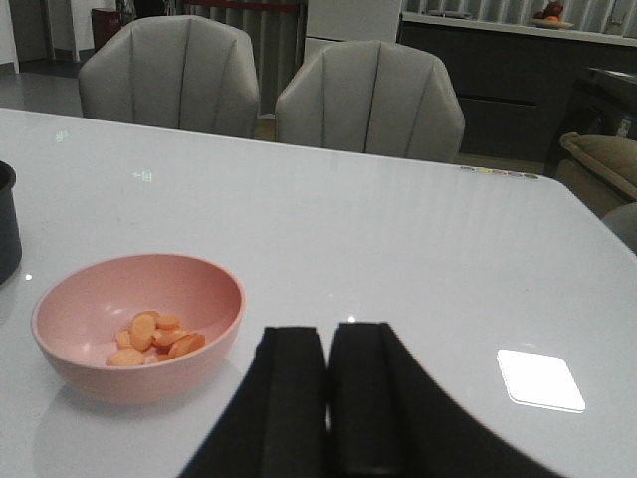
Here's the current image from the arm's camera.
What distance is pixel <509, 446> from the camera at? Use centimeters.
From the lens, pixel <509, 446> is about 7.2 centimeters away.
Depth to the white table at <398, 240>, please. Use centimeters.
The white table at <398, 240> appears at a camera distance of 59.5 centimeters.
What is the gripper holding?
Nothing
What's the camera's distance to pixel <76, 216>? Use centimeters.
The distance from the camera to pixel <76, 216> is 56.6 centimeters.
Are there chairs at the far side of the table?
Yes, there are
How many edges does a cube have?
Twelve
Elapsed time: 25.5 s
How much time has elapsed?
The elapsed time is 25.5 s.
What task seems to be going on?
Probably moving food between containers
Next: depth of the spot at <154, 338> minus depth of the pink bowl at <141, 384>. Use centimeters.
The extra depth of the spot at <154, 338> over the pink bowl at <141, 384> is 7.6 centimeters.
